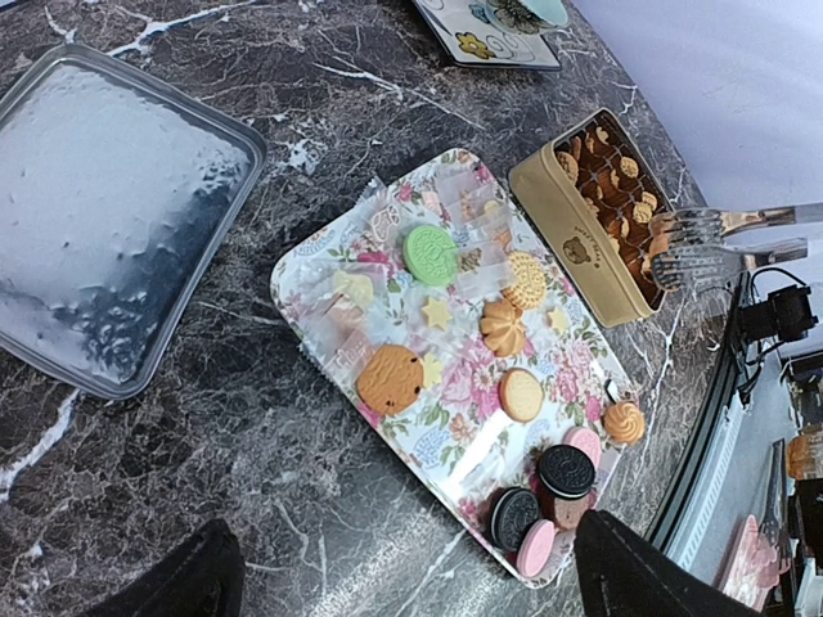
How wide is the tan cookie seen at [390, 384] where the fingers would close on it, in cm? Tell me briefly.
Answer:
3.6 centimetres or so.
